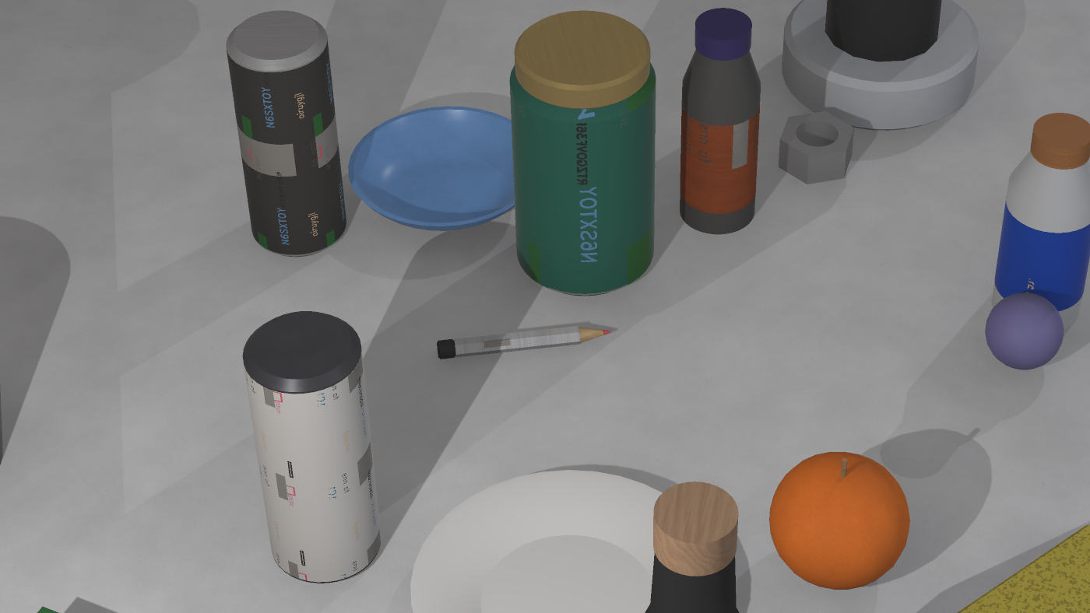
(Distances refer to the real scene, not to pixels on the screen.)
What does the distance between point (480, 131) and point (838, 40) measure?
0.712 ft

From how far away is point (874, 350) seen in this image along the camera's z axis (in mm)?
1214

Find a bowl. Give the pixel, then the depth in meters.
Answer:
(437, 168), 1.331 meters

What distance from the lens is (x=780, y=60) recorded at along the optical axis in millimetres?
1409

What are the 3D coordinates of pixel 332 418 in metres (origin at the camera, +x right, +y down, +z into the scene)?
(-0.095, 0.050, 1.028)

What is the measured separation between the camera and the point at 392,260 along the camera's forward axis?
1.277 meters

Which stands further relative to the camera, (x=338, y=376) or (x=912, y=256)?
(x=912, y=256)

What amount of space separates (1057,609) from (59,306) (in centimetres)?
55.6

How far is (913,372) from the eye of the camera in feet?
3.940

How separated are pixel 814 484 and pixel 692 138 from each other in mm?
260

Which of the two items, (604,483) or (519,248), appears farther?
(519,248)

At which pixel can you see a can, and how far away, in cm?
(287,132), 121.9 cm

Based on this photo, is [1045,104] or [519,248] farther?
[1045,104]

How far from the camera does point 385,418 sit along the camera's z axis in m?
1.184

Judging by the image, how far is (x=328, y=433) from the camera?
3.388 ft

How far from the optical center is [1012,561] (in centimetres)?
110.2

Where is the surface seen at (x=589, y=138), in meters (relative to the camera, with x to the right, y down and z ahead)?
(0.023, -0.085, 1.173)

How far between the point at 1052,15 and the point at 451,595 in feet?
1.965

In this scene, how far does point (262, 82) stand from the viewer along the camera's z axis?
1.197 meters
